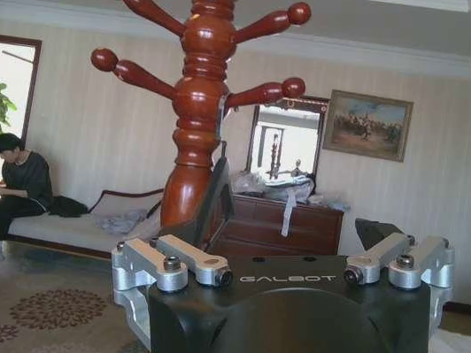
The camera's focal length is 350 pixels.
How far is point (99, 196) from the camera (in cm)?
368.8
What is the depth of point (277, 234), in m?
3.070
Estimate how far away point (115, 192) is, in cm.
364.8
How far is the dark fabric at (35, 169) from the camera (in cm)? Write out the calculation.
Real span ≈ 32.0 cm
Endpoints: (24, 190), (42, 157)
Apparent span = √((42 - 24)² + (190 - 157)²) = 38 px
Depth = focal length · real span / apparent span = 350 · 32.0 / 38 = 294.7 cm
